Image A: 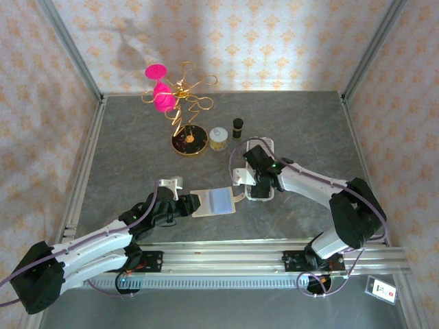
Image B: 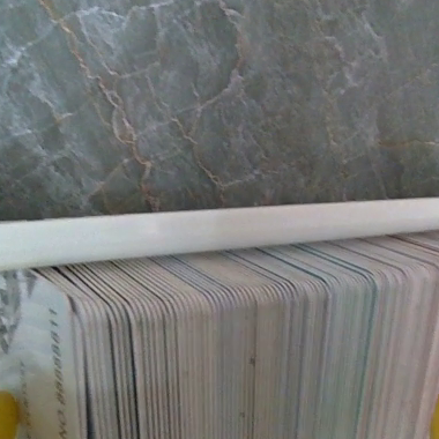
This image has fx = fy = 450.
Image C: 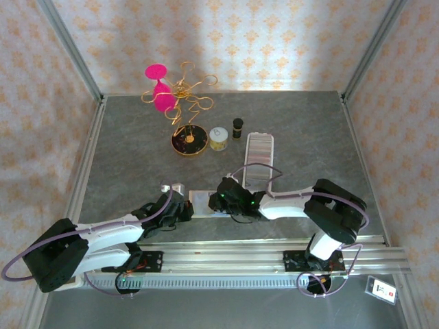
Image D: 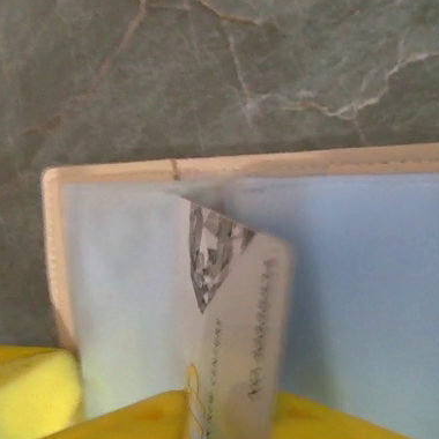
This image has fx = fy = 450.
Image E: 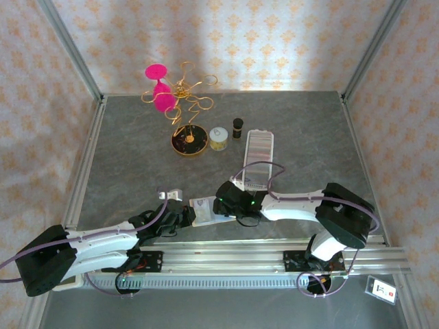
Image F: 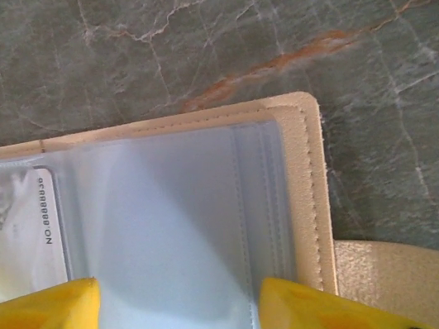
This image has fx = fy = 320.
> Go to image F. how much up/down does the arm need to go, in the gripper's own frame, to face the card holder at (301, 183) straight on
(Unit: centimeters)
3.2cm up
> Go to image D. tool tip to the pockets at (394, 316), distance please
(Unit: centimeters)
3.9cm
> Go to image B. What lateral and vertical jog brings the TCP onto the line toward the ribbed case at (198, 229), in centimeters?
0.5cm to the left / 3.8cm up
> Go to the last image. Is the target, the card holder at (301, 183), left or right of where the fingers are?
right
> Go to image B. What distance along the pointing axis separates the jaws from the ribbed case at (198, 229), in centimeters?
0.9cm
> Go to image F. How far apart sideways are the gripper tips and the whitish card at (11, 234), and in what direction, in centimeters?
6.7cm to the left
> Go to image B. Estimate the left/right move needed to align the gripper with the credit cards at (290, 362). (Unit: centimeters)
1.2cm to the right
